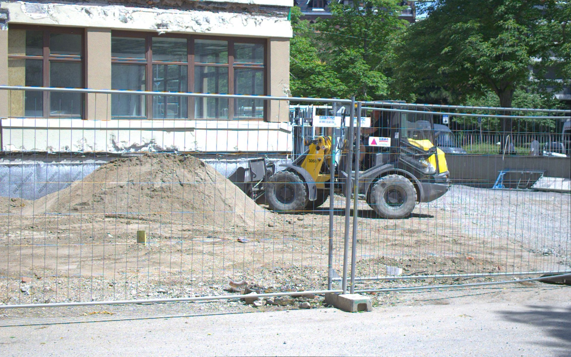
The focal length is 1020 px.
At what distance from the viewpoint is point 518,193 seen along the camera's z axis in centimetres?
3158

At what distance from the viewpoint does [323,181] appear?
21862 mm

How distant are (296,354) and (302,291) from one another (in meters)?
3.26

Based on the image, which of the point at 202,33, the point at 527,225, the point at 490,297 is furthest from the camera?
the point at 202,33

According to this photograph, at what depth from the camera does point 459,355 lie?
7810 mm

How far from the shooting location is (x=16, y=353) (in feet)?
25.2

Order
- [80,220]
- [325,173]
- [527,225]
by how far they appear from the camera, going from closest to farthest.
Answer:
1. [80,220]
2. [527,225]
3. [325,173]

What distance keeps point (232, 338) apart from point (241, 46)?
75.8ft

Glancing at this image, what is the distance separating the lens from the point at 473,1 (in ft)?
134

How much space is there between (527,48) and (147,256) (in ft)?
91.4

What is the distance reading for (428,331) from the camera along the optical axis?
28.5 feet

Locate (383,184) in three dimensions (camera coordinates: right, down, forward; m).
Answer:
(2.07, 0.20, 21.16)

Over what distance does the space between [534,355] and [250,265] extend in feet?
18.4

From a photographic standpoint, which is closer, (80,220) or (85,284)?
(85,284)

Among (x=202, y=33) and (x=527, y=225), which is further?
(x=202, y=33)

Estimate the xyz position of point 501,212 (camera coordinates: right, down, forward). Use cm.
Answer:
(504, 86, 2354)

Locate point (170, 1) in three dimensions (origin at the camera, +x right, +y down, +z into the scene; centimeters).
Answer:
(-327, -499, 2960)

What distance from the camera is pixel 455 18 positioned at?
42.6 m

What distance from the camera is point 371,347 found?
26.3ft

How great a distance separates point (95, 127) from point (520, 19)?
18796mm

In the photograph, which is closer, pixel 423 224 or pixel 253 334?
pixel 253 334

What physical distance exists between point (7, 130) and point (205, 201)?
1032 cm

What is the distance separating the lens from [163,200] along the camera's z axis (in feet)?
62.6
